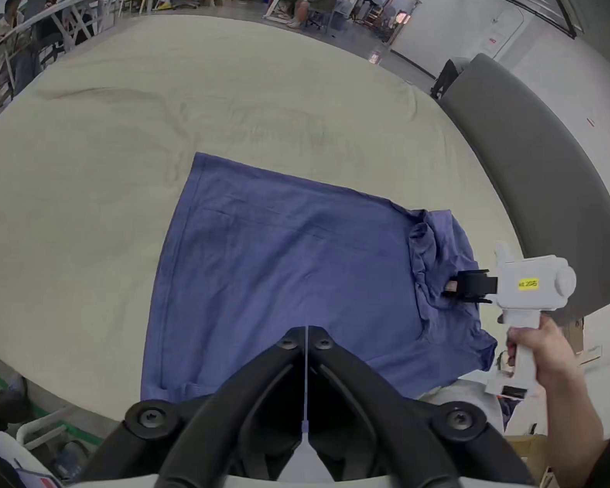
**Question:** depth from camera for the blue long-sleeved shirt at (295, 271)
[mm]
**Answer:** 268

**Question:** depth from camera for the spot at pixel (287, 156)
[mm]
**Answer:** 347

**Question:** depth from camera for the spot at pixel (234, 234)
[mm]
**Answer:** 262

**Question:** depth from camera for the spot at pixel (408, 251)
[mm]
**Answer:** 357

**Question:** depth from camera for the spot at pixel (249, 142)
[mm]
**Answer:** 333

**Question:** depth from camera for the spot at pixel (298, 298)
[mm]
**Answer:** 255

